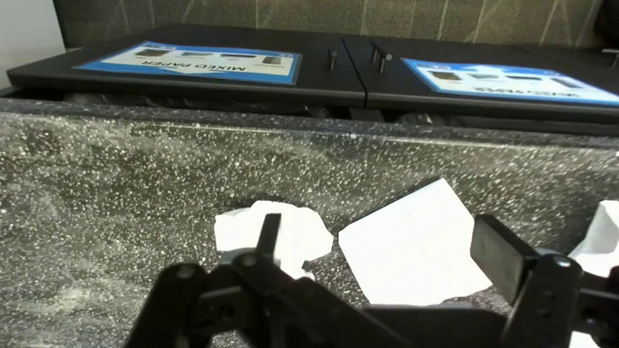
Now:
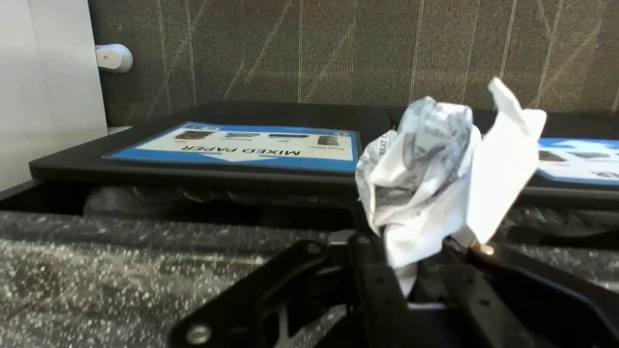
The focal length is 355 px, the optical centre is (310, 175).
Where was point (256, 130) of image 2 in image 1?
[209, 50]
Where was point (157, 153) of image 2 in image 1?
[120, 66]
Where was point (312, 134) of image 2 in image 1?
[259, 54]
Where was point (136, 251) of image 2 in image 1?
[113, 120]
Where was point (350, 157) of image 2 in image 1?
[287, 73]
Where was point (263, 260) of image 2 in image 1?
[200, 126]
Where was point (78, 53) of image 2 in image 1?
out of view
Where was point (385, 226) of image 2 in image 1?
moved
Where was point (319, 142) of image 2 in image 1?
[264, 61]
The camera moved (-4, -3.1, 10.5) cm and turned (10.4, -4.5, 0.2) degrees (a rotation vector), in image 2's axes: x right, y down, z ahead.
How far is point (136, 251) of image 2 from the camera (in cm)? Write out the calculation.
Same point in image 1: (113, 120)
Lens distortion: small
Corrected for the turn = (113, 120) rotated by (-10.4, 4.5, -0.2) degrees = (150, 186)
Disparity in y = 186 − 251 = -65 px
Pixels from centre = 186 − 175 = 11 px
Depth = (focal length × move down − pixels from centre × move ahead) / disparity = (355 × (-3.1) − 11 × 10.5) / (-65) = (-1100.5 − 115.5) / (-65) = -1216 / (-65) = 18.7 cm
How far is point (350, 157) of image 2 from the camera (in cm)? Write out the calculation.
Same point in image 1: (287, 73)
Lens distortion: small
Corrected for the turn = (287, 73) rotated by (-10.4, 4.5, -0.2) degrees = (315, 140)
Disparity in x = 315 − 350 = -35 px
Pixels from centre = 315 − 310 = 5 px
Depth = (focal length × move right − pixels from centre × move ahead) / disparity = (355 × (-4) − 5 × 10.5) / (-35) = (-1420 − 52.5) / (-35) = -1472.5 / (-35) = 42.1 cm
